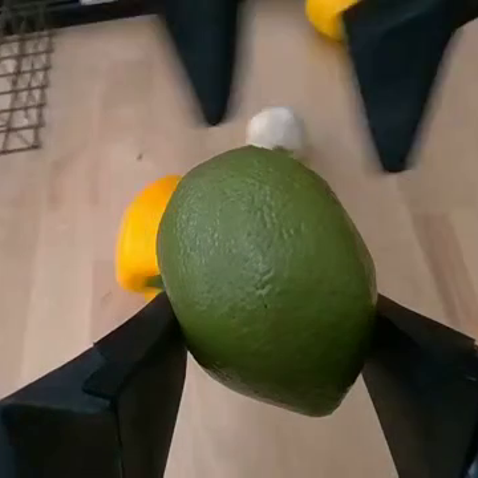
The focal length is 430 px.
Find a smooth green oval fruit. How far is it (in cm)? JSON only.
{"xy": [266, 266], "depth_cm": 7.8}
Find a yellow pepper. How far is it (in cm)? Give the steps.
Position in the image: (137, 263)
Edge pixels: (134, 291), (153, 183)
Span in pixels = √((153 − 134)² + (291 − 183)²) = 110 px
Actual span ≈ 6.7 cm
Depth = focal length × actual span / span in pixels = 430 × 6.7 / 110 = 26.2 cm
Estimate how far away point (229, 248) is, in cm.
8.1
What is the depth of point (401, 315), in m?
0.088
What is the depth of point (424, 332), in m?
0.080
